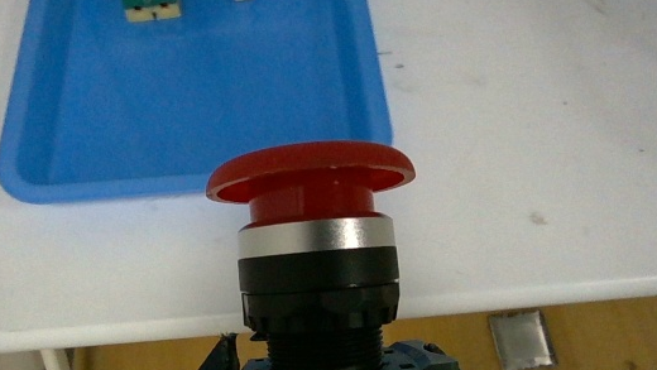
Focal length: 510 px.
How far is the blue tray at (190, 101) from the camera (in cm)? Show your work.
Real span ≈ 26.7 cm
Opposite edges: (17, 63), (377, 63)
Span in the image = 377 − 17 = 360 px
Distance from the camera = focal length × real span ÷ span in the image = 510 × 26.7 ÷ 360 = 37.8 cm
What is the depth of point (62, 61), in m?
0.406
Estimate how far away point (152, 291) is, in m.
0.329
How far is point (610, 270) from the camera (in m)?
0.324
